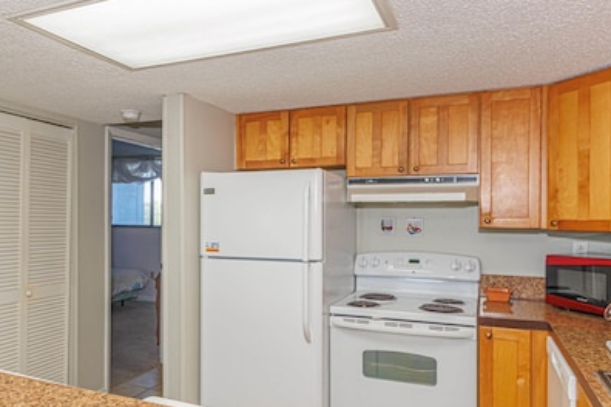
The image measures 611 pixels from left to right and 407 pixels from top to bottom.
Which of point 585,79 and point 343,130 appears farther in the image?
point 343,130

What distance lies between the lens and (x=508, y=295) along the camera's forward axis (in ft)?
8.83

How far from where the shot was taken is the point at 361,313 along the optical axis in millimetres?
2519

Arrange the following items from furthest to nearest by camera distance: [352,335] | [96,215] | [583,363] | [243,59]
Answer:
1. [96,215]
2. [352,335]
3. [243,59]
4. [583,363]

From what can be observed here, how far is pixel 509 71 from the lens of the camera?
2.26m

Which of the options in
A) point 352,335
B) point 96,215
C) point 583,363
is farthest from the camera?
point 96,215

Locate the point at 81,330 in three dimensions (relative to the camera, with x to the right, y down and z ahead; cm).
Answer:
(-163, 92, 321)

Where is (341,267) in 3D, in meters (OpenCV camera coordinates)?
(0.23, 0.41, 2.87)

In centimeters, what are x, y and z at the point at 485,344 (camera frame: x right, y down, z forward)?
(91, 72, 230)

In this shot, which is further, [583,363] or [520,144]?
[520,144]

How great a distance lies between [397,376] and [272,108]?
1.78 meters

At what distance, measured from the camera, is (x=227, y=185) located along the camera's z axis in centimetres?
264

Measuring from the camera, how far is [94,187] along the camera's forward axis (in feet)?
11.1

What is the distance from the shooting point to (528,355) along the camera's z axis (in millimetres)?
2213

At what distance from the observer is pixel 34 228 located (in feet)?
9.59

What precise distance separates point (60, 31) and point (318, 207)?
4.66 ft

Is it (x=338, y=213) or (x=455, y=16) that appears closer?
(x=455, y=16)

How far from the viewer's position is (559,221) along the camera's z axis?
2.43 m

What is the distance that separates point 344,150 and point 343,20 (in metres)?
1.23

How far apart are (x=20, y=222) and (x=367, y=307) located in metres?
2.22

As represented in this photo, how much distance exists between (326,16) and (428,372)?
1.84 meters

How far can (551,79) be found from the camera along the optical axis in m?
2.38

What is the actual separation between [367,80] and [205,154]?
1.06 metres
